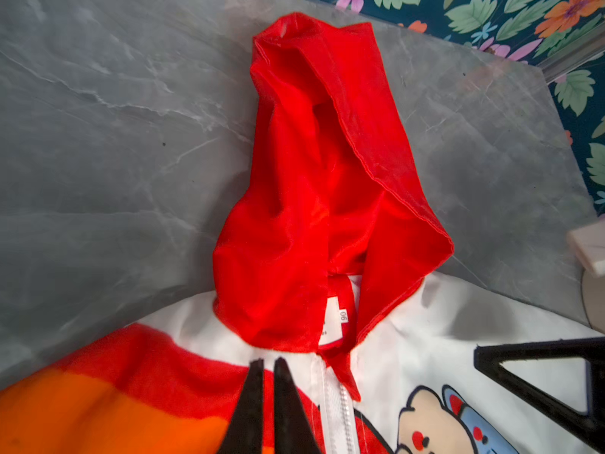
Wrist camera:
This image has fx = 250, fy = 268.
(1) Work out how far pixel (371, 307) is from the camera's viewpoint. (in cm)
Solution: 20.6 cm
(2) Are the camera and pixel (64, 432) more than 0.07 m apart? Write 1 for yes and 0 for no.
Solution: 1
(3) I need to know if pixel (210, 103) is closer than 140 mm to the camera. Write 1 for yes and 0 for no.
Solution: 0
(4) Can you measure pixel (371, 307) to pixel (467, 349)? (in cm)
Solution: 11.5 cm
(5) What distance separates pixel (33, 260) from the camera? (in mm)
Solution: 135 mm
